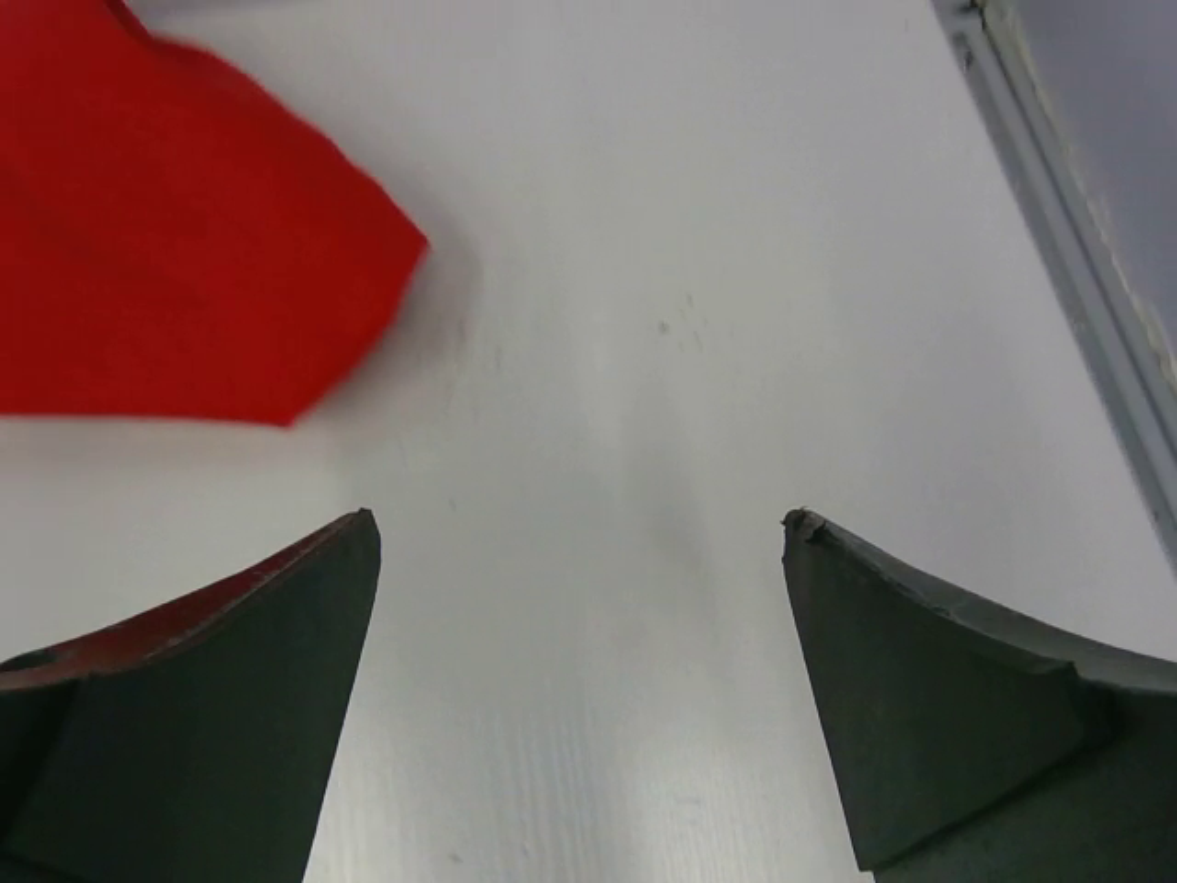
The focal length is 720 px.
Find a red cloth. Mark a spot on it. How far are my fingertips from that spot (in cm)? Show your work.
Where the fingertips would meet: at (579, 525), depth ≈ 14.9 cm
Red cloth: at (203, 262), depth ≈ 28.1 cm
Forward = object depth − fingertip depth = 28.1 − 14.9 = 13.2 cm
Right of the fingertips ≈ -15.0 cm
Down from the fingertips ≈ -8.8 cm
Distance = √(forward² + right² + down²) = √(13.2² + (-15.0)² + (-8.8)²) = 21.8 cm
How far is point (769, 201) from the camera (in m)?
0.352
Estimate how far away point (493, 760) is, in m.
0.274
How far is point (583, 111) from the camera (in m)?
0.372
